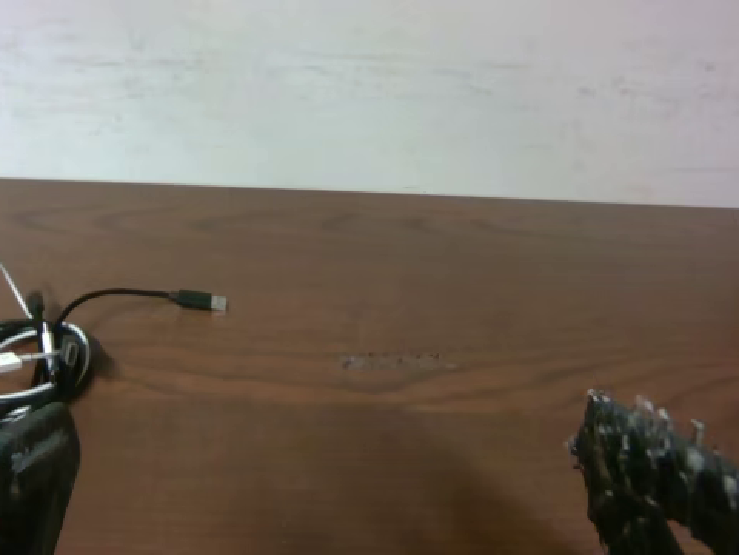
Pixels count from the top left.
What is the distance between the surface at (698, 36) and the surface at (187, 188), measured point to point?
576mm

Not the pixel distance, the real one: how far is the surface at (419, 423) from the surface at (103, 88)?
487mm

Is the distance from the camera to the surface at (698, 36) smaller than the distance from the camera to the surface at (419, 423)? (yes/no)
No

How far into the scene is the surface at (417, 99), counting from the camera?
556mm

